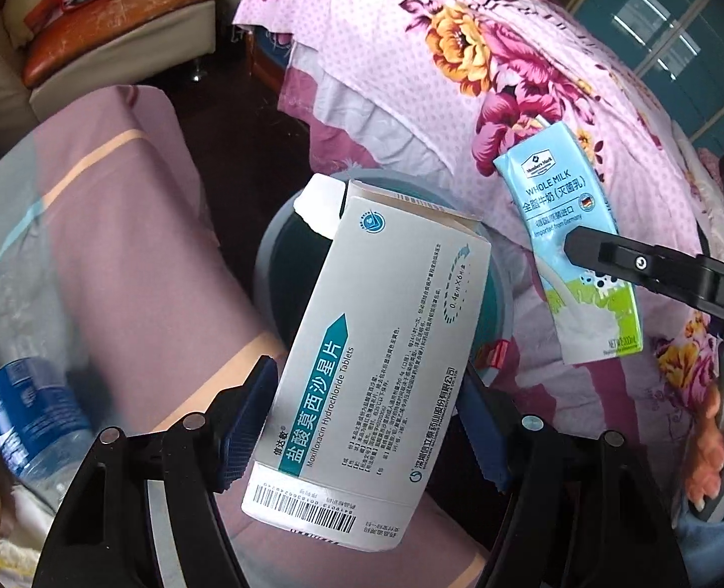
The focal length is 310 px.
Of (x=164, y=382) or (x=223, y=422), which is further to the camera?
(x=164, y=382)

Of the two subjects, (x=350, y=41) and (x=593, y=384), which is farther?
(x=593, y=384)

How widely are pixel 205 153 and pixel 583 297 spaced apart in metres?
0.946

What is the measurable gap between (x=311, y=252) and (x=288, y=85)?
38.5 centimetres

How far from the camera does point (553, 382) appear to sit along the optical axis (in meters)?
0.427

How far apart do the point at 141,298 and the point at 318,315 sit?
0.122 meters

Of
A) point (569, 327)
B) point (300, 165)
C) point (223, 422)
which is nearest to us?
point (223, 422)

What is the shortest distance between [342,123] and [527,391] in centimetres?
57.0

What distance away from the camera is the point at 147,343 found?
0.141m

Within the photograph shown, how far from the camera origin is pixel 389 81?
0.327 meters

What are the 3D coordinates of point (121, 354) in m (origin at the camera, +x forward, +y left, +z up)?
(0.134, 0.136, -0.035)

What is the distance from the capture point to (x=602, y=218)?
109mm

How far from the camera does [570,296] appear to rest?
0.420 ft

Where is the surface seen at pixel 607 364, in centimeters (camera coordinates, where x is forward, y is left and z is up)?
(31.1, -32.9, -9.7)

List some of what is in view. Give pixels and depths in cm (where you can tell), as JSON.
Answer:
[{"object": "clear plastic bottle", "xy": [13, 385]}, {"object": "pink floral cover", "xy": [445, 59], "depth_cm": 26.3}, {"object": "round trash bin", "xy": [269, 259], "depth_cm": 22.9}, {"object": "white medicine box", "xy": [374, 360], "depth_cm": 9.9}, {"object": "mauve cloth", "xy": [134, 239], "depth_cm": 15.4}, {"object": "carton", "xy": [553, 201], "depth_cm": 12.7}]

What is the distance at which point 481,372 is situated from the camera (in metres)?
0.248

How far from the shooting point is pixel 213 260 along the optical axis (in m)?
0.171

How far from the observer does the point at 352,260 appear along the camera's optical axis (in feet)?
0.353
